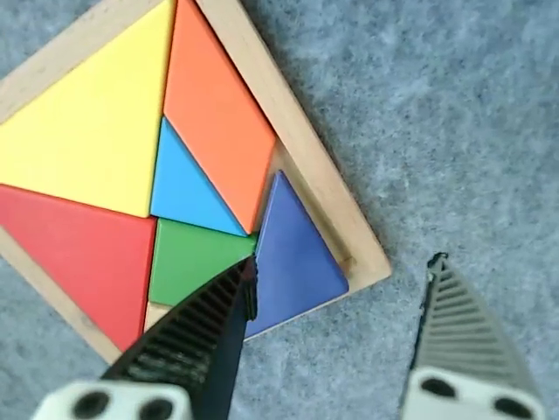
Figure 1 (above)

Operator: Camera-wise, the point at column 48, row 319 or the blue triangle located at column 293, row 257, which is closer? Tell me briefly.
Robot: The blue triangle located at column 293, row 257 is closer.
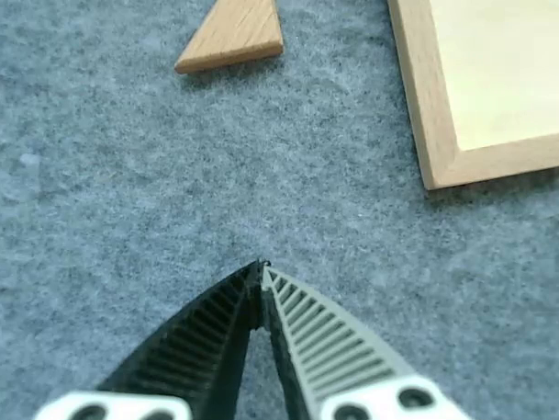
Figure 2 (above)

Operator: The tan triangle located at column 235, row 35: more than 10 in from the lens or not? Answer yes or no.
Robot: No.
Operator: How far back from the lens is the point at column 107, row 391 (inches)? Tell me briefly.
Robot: I'd say 3.1 in.
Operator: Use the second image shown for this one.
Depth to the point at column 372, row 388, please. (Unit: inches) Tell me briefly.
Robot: 3.0 in, roughly.
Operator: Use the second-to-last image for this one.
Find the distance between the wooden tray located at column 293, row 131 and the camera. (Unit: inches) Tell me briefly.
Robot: I'd estimate 4.8 in.
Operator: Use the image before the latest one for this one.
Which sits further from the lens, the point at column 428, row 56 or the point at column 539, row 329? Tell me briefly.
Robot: The point at column 539, row 329 is further away.
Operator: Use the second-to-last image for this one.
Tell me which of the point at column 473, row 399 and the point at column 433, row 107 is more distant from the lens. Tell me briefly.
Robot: That would be the point at column 433, row 107.
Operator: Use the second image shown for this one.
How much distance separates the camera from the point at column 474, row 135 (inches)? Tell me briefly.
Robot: It's about 5.2 in away.
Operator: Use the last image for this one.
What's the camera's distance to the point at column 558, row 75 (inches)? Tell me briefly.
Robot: It's roughly 5.2 in from the lens.
